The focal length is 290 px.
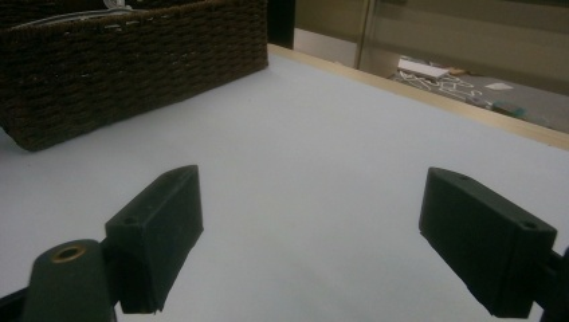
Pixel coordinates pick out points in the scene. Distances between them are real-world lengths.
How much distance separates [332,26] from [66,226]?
1.915m

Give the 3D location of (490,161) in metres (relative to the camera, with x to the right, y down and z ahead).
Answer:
(0.231, 0.001, 0.324)

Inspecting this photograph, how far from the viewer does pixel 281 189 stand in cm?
28.5

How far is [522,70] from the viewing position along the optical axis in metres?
1.323

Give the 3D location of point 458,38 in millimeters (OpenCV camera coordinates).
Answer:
(866, -611, 1440)

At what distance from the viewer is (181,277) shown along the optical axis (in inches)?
8.35

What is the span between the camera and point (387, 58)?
2072 mm

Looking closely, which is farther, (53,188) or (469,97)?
(469,97)

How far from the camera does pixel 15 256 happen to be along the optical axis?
0.732ft

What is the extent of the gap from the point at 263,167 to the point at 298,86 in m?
0.209

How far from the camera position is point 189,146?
0.339 meters

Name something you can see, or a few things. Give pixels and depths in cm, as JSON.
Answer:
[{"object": "basket", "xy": [134, 61], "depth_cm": 36.1}]

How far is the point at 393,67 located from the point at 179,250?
7.925 ft

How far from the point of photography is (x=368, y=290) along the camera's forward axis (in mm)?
206

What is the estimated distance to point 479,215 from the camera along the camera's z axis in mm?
74

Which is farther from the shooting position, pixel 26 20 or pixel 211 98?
pixel 26 20

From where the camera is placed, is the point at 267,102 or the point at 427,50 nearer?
the point at 267,102

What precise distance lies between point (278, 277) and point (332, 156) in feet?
0.516
